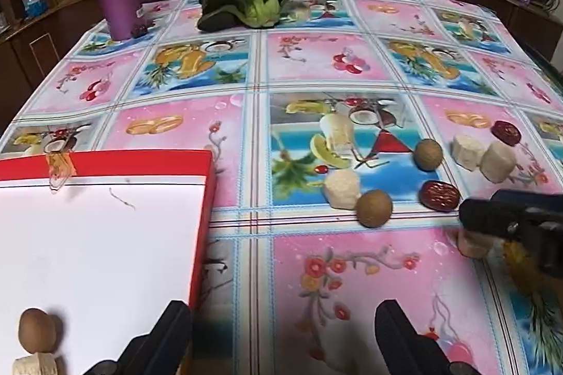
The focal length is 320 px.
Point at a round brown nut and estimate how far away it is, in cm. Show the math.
Pixel: (375, 207)
Opposite edges: (370, 190), (377, 227)
Apparent size = √((377 - 370)² + (227 - 190)²) = 38 px
Actual size ≈ 2.1 cm
Depth = focal length × actual size / apparent size = 320 × 2.1 / 38 = 17.7 cm
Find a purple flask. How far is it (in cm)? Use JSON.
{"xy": [116, 8], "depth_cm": 33.8}
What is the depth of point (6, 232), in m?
0.175
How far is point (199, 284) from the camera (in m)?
0.159
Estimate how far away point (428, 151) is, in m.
0.200
